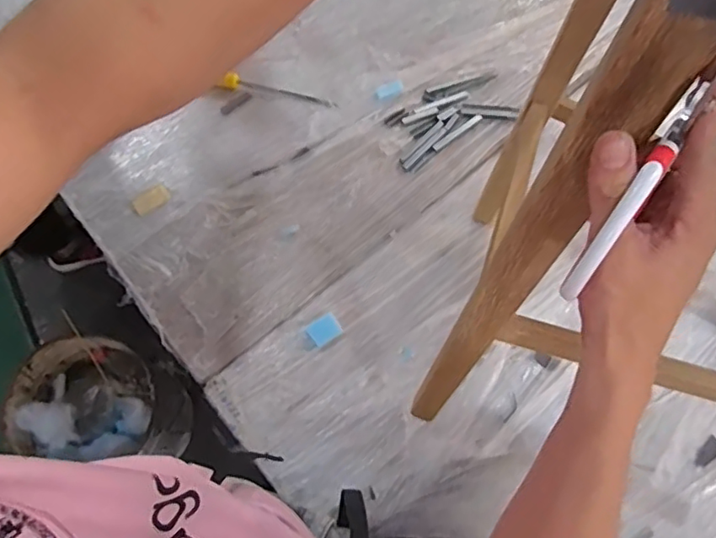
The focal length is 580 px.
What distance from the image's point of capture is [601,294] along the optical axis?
1.022ft

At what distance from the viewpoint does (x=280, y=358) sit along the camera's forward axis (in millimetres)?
873

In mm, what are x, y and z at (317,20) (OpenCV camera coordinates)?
(-78, -481, 1131)

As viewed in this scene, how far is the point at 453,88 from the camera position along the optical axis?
1018 mm

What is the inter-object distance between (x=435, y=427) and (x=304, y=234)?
357mm

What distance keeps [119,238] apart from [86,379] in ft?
1.560

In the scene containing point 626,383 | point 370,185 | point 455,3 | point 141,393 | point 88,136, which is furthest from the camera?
point 141,393

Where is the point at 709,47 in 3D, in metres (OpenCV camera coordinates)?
(0.179, -0.113, 0.297)

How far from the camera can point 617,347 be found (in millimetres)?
320

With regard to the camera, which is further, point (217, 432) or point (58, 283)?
point (58, 283)

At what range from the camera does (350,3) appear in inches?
45.10

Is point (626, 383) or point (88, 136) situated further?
point (626, 383)

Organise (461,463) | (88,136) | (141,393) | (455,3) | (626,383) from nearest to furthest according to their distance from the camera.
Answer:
(88,136)
(626,383)
(461,463)
(455,3)
(141,393)

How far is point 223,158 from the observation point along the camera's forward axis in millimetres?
983

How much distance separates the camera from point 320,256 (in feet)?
3.021

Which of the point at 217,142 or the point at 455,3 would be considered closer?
the point at 217,142

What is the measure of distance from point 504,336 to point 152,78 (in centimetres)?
40.0

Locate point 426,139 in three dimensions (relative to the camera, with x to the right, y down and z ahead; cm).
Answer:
(11.7, -21.9, 99.1)

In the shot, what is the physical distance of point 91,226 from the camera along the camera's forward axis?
3.144 ft

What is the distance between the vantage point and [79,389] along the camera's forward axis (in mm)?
1213

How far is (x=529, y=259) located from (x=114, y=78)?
31.9cm

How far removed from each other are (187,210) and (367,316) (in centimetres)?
34.0

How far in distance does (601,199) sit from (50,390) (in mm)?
1234
